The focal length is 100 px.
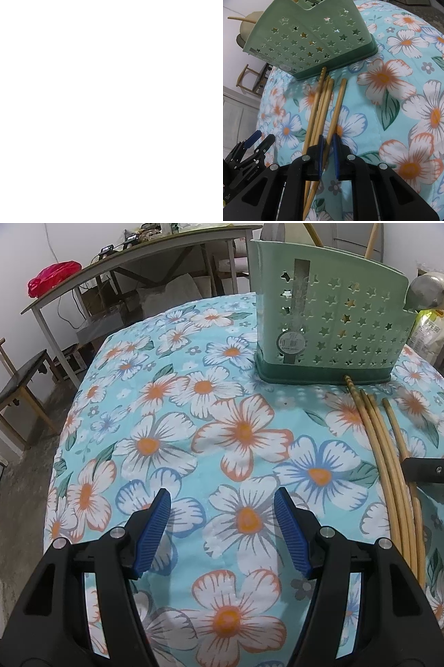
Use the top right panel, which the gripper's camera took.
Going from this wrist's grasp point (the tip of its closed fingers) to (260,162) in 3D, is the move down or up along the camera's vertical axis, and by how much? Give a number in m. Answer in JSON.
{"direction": "down", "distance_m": 0.040}

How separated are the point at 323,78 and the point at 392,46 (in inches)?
4.68

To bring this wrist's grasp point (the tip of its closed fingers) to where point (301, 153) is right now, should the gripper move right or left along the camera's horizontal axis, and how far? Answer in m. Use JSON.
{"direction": "left", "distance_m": 0.039}

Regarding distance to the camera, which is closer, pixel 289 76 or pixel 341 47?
pixel 341 47

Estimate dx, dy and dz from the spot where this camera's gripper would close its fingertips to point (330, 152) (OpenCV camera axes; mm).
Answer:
(3, 10, -13)

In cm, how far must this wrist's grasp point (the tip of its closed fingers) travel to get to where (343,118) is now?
3.5

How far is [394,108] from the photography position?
93mm

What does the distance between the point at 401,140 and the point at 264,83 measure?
1.432m

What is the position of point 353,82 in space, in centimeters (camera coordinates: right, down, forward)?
(2.6, -3.6, 13.0)

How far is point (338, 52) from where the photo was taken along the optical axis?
0.135 meters

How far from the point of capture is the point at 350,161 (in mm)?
68

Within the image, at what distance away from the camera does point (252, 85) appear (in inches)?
47.87

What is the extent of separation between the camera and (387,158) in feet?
0.264

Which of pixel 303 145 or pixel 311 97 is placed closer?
pixel 303 145

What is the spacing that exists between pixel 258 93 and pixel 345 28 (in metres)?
1.620

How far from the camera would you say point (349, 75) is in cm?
13.8

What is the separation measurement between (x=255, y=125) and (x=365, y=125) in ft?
6.180

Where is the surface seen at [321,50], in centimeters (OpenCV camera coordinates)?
(-1.5, -8.5, 13.0)

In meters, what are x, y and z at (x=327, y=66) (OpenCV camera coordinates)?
(-0.009, -0.072, 0.159)

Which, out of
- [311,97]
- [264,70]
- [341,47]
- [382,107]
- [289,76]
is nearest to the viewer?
[382,107]

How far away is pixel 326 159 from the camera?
0.374ft

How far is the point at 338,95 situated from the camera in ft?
0.431

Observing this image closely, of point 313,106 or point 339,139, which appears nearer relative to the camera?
point 339,139

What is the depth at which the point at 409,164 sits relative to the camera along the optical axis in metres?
0.067

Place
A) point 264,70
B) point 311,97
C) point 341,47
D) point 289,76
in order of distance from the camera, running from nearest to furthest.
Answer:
point 341,47 → point 311,97 → point 289,76 → point 264,70

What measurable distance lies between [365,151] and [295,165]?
6.7 centimetres

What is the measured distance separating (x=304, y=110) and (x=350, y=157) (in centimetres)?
11.3
